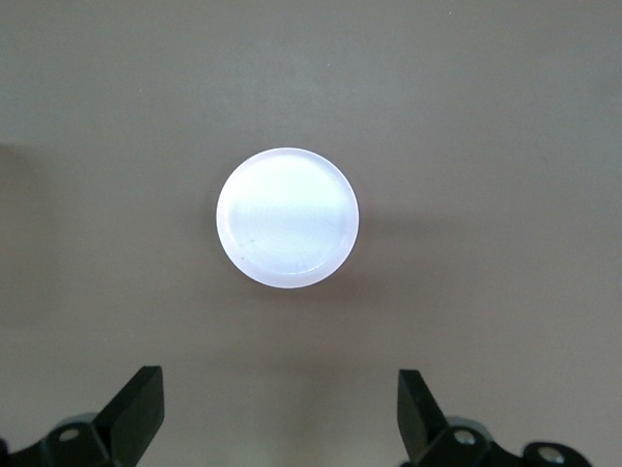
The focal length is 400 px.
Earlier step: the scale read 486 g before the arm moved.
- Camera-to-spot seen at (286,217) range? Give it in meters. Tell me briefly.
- The camera is 0.533 meters from the spot seen at (286,217).
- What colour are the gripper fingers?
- Black
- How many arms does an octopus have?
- Eight
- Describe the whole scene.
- A bright white round object, which looks like a disc or a light, sits against a plain grey-beige surface. Two dark gripper fingers reach in from the bottom corners, and there are soft shadows on the surface.
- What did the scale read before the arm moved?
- The scale read 486 g before the arm moved.
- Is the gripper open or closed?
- Open
